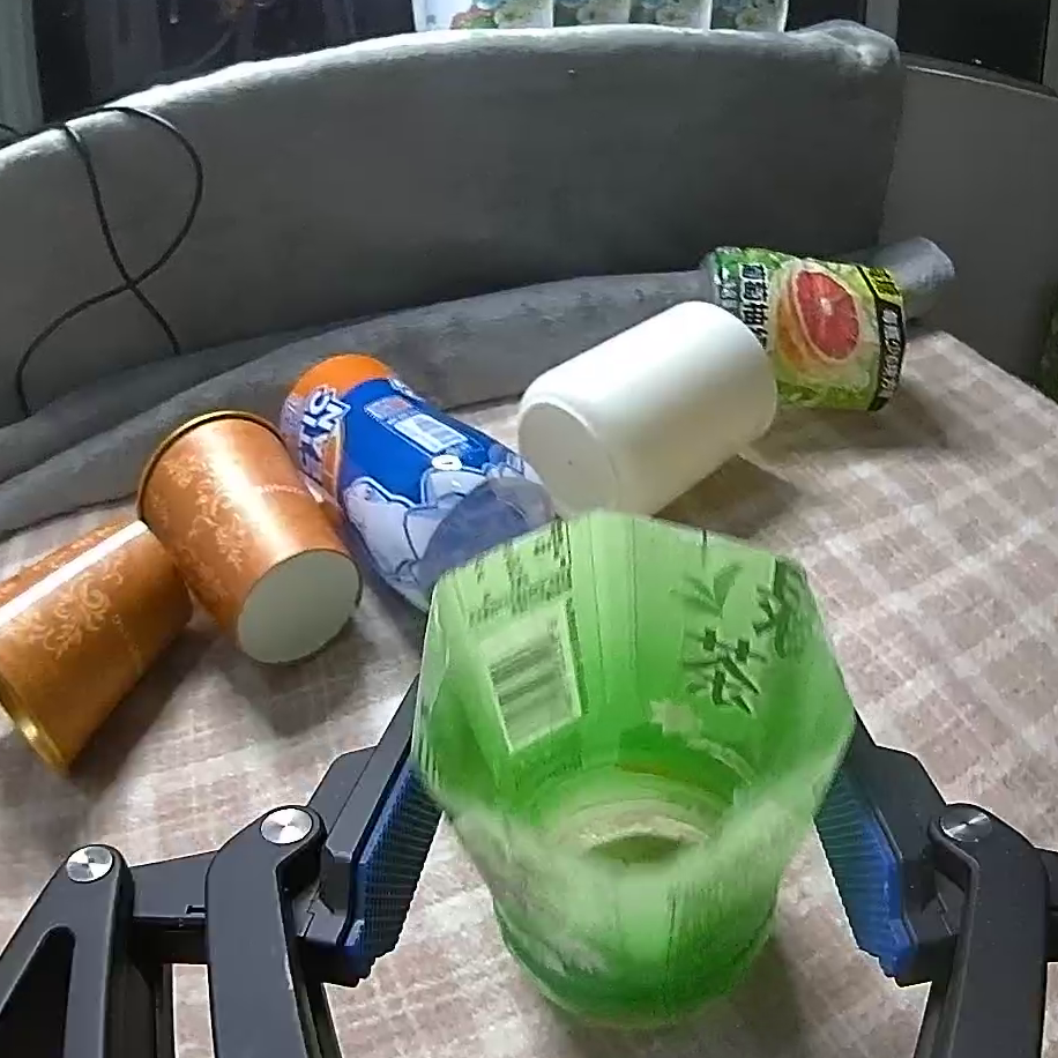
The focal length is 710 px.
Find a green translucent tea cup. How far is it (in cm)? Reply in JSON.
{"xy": [631, 776], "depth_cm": 13.8}
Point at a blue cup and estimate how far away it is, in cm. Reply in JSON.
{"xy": [411, 487], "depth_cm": 22.1}
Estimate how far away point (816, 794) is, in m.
0.084
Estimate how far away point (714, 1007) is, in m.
0.144
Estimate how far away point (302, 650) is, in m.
0.232
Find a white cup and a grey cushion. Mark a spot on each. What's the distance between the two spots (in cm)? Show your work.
White cup: pixel (654, 430), depth ≈ 25.9 cm
Grey cushion: pixel (411, 199), depth ≈ 34.0 cm
Difference in the image plane ≈ 18.3 cm
Depth difference = 34.0 - 25.9 = 8.1 cm
Distance = √(difference in the image plane² + depth difference²) = √(18.3² + 8.1²) = 20.0 cm
